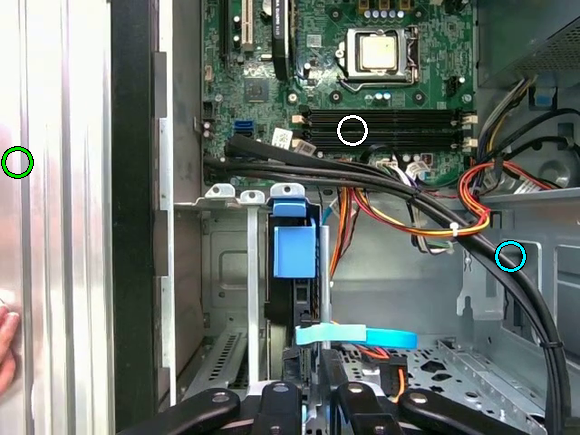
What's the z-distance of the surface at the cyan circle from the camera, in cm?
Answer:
33.2 cm.
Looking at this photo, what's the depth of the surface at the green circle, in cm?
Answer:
33.9 cm.
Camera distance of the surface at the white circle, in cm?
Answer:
31.9 cm.
